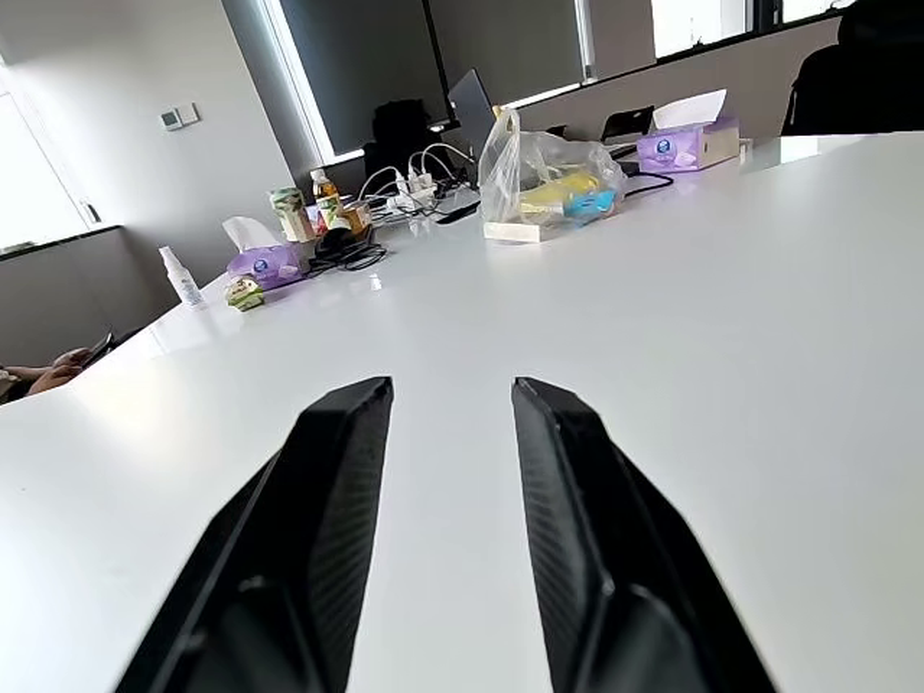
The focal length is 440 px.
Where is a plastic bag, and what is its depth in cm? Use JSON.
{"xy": [543, 179], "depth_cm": 60.4}
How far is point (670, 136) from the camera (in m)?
0.708
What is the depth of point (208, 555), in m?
0.062
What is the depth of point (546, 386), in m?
0.092
